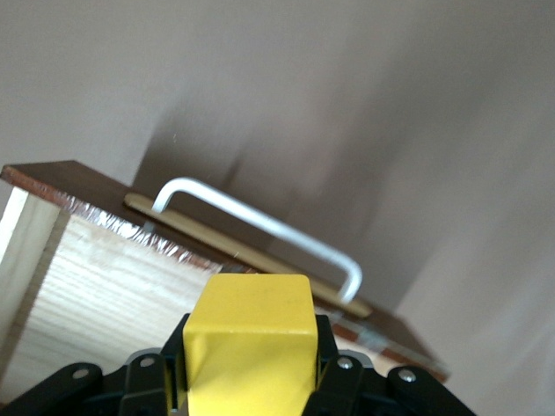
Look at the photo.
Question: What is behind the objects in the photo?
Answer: A plain greyish wall or similar flat surface

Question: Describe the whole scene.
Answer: A black gripper holds a yellow block at the bottom of the view. Behind it is a tilted wooden piece with a dark brown top, a lighter wooden strip and a silver handle. The background is a plain greyish surface with soft shadows across it.

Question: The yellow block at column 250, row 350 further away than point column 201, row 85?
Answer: No

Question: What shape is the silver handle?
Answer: A long bar bent at both ends

